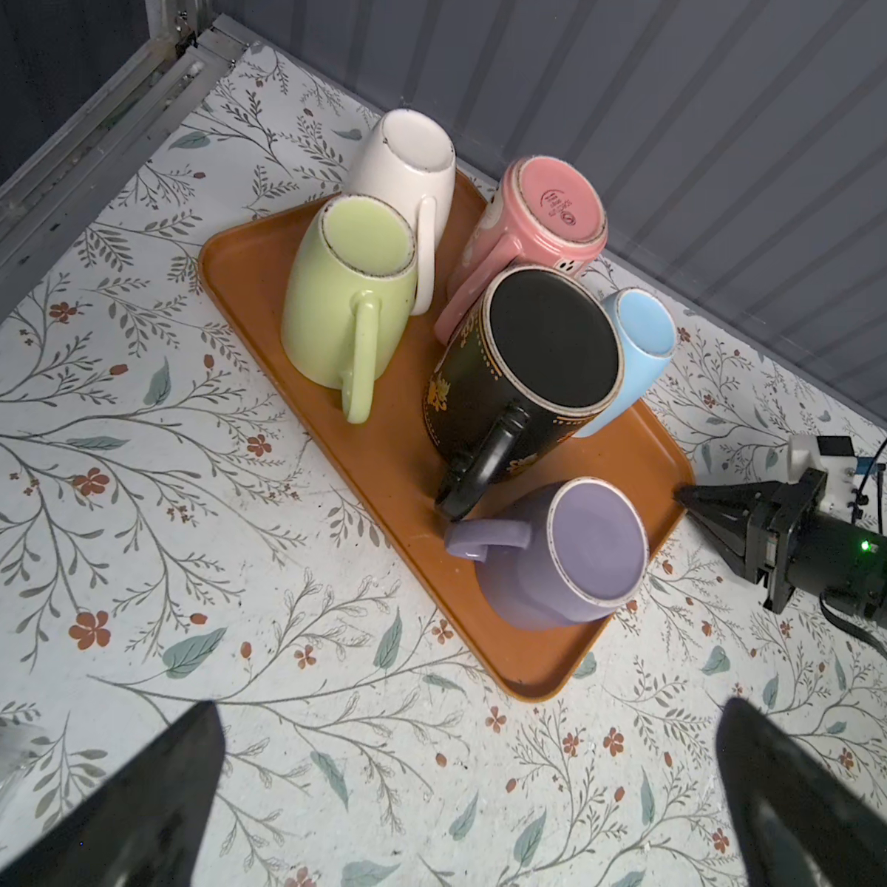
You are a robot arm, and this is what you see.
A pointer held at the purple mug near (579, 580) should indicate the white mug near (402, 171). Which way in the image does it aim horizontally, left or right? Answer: left
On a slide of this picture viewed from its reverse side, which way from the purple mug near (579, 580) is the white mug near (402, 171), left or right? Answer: right
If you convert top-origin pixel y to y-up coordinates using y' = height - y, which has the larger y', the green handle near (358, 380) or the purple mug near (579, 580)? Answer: the green handle
